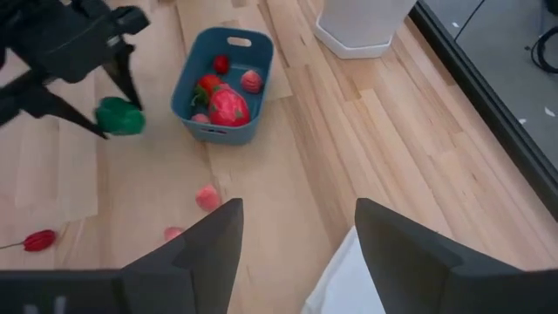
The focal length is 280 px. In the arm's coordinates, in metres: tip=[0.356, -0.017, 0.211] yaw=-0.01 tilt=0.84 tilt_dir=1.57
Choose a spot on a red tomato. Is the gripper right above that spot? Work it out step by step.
Red tomato: at (229, 112)
Where the gripper would land: (288, 270)
Gap right in the picture ≈ -0.069 m
Gap up in the picture ≈ 0.169 m
Picture right, in the arm's axes = (cos(yaw), sin(yaw)) = (cos(-0.01), sin(-0.01)) = (1.000, -0.010)
Picture up, in the arm's axes = (-sin(yaw), cos(yaw)) = (0.010, 1.000)
Move = gap right × picture right + gap up × picture up = -0.069 × (1.000, -0.010) + 0.169 × (0.010, 1.000) = (-0.067, 0.170) m
Goal = tip + move = (0.356, -0.017) + (-0.067, 0.170) = (0.289, 0.153) m
Distance to move = √((-0.067)² + 0.170²) = 0.183 m
Lined up (within 0.02 m)? 0.183 ≥ 0.02, so no
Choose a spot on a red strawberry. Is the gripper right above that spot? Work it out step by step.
Red strawberry: at (210, 81)
Where the gripper would land: (288, 270)
Gap right in the picture ≈ -0.100 m
Gap up in the picture ≈ 0.224 m
Picture right, in the arm's axes = (cos(yaw), sin(yaw)) = (cos(-0.01), sin(-0.01)) = (1.000, -0.010)
Picture up, in the arm's axes = (-sin(yaw), cos(yaw)) = (0.010, 1.000)
Move = gap right × picture right + gap up × picture up = -0.100 × (1.000, -0.010) + 0.224 × (0.010, 1.000) = (-0.098, 0.225) m
Goal = tip + move = (0.356, -0.017) + (-0.098, 0.225) = (0.258, 0.208) m
Distance to move = √((-0.098)² + 0.225²) = 0.245 m
Lined up (within 0.02 m)? 0.245 ≥ 0.02, so no
